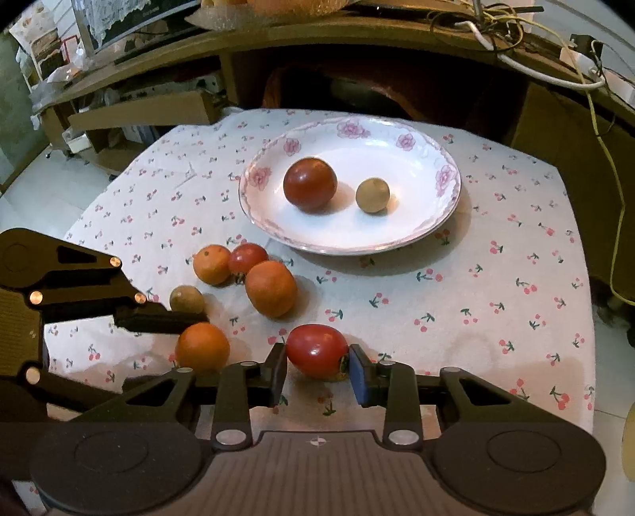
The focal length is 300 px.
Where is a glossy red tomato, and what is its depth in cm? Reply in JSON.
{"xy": [316, 349], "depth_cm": 13.8}
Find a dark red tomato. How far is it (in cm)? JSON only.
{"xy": [310, 183], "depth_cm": 21.5}
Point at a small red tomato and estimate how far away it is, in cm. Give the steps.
Location: (248, 258)
Opposite edges: (229, 268), (262, 246)
Apparent size = √((262 − 229)² + (268 − 246)²) = 40 px
Real size ≈ 2.8 cm
Depth = focal length × real size ÷ apparent size = 300 × 2.8 ÷ 40 = 21.0 cm
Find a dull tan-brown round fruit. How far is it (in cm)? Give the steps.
Location: (372, 195)
Opposite edges: (355, 196), (390, 196)
Apparent size = 390 − 355 = 35 px
Real size ≈ 2.7 cm
Depth = focal length × real size ÷ apparent size = 300 × 2.7 ÷ 35 = 23.1 cm
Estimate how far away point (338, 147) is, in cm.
27.7
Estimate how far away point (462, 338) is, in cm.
16.9
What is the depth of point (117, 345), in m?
0.19
